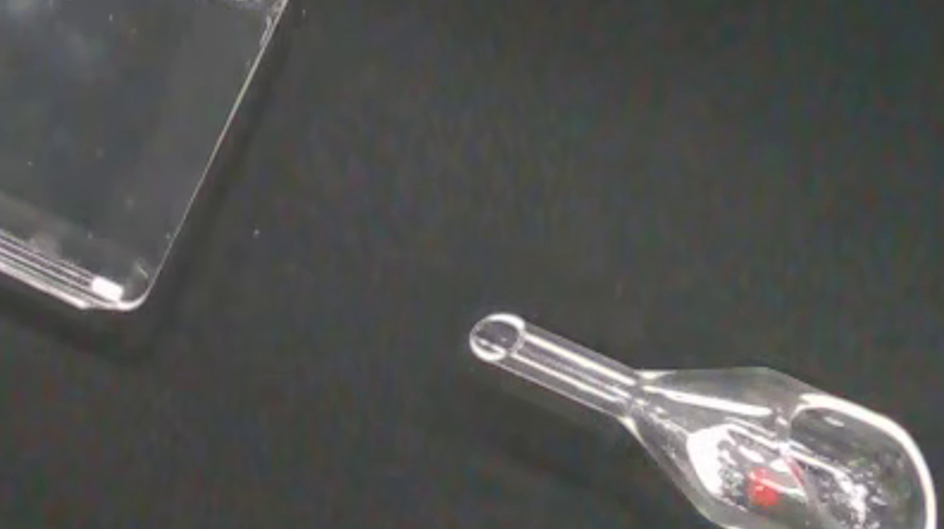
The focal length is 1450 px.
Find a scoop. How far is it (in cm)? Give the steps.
Position in the image: (740, 451)
Endpoints: (471, 336), (936, 528)
Span in pixels = √((936 − 471)² + (528 − 336)²) = 503 px
Physical span ≈ 10.7 cm
Distance = focal length × physical span ÷ span in pixels = 1450 × 10.7 ÷ 503 = 30.8 cm
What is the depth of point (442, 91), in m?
0.36
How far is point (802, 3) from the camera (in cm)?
39.9
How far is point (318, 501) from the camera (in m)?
0.30
